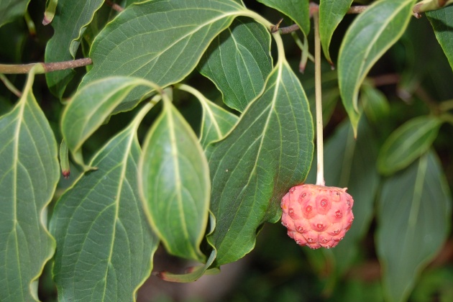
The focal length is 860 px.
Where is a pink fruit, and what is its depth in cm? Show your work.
Position in the image: (317, 215)
Edge pixels: (282, 213), (353, 217)
Size in the image = √((353 - 282)² + (217 - 213)²) = 71 px
True size ≈ 2.1 cm
Depth = focal length · true size / size in the image = 860 · 2.1 / 71 = 25.4 cm
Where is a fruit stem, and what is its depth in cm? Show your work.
Position in the image: (318, 100)
Edge pixels: (316, 9), (321, 185)
Size in the image = √((321 - 316)² + (185 - 9)²) = 176 px
True size ≈ 5.1 cm
Depth = focal length · true size / size in the image = 860 · 5.1 / 176 = 24.9 cm
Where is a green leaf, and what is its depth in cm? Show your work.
Position in the image: (259, 164)
Edge pixels: (218, 264), (294, 75)
Size in the image = √((294 - 218)² + (264 - 75)²) = 204 px
True size ≈ 5.8 cm
Depth = focal length · true size / size in the image = 860 · 5.8 / 204 = 24.5 cm
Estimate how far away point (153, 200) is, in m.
0.200
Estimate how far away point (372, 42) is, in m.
0.212
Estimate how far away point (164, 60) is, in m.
0.243
